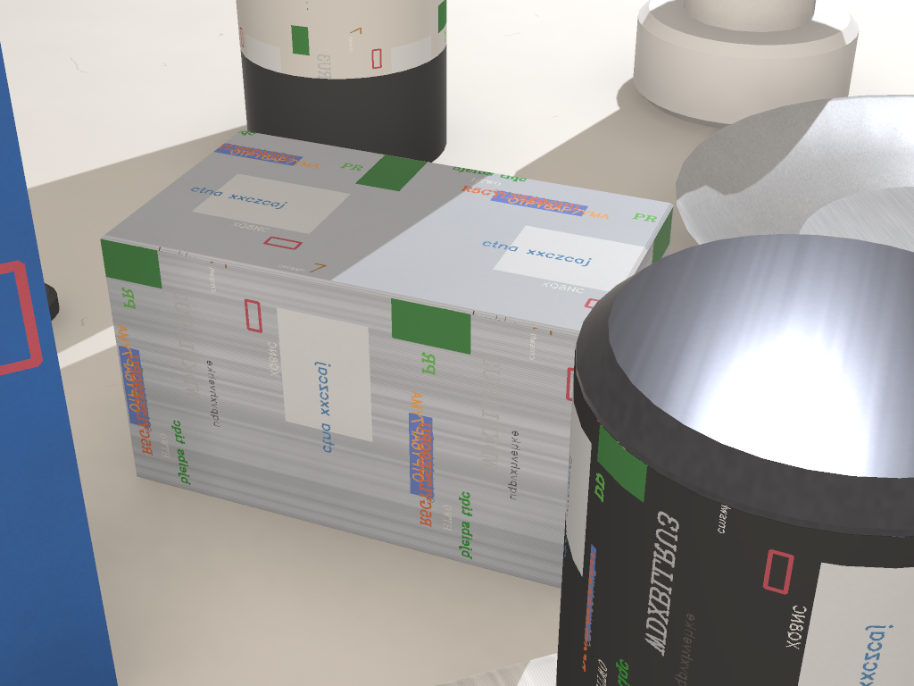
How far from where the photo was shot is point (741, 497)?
0.154 metres

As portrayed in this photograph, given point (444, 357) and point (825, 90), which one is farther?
point (825, 90)

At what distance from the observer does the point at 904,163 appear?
0.490 m

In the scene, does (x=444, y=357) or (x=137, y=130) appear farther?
(x=137, y=130)

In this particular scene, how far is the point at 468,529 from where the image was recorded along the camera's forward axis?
314mm

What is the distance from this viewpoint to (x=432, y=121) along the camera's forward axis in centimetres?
50.1

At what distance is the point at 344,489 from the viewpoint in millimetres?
323

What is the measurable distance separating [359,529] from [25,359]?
11.1 cm

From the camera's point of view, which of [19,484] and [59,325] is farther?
[59,325]

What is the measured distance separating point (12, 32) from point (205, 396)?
1.216 feet

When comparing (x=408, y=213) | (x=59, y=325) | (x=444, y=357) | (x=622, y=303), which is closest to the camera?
(x=622, y=303)

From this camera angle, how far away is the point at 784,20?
528mm

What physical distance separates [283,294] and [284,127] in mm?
202

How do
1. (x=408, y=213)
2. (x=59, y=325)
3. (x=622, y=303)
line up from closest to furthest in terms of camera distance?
(x=622, y=303) < (x=408, y=213) < (x=59, y=325)

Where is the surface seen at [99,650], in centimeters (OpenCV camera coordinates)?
(-7.3, 6.2, 27.7)

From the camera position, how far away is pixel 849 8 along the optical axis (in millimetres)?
660

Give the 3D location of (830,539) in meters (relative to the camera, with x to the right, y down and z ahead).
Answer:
(0.041, 0.022, 0.152)

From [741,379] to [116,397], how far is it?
248 mm

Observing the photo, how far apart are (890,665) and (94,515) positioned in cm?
22.4

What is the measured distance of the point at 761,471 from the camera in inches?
6.06

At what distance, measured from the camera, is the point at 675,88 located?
21.09 inches

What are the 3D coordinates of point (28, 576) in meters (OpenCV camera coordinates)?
(-0.082, 0.045, 0.261)

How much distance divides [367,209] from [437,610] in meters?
0.094
